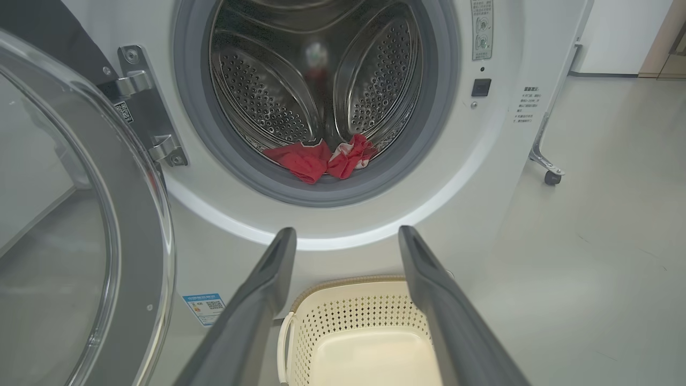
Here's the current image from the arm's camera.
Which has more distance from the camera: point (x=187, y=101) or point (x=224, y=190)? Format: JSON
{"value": "point (x=224, y=190)"}

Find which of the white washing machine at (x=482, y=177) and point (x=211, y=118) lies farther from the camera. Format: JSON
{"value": "white washing machine at (x=482, y=177)"}

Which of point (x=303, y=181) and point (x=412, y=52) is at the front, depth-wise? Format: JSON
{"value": "point (x=412, y=52)"}

